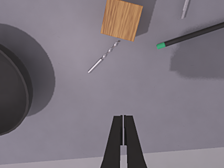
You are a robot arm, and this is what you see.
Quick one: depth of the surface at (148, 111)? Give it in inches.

About 11.7 in.

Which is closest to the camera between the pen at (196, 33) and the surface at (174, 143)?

Pretty sure it's the pen at (196, 33).

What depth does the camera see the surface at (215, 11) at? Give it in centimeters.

It's about 23.3 cm away.

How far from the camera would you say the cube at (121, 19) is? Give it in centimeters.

I'd estimate 21.2 cm.

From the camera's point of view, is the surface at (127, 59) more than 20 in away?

No

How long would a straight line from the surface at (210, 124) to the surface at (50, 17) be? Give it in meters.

approx 0.292 m

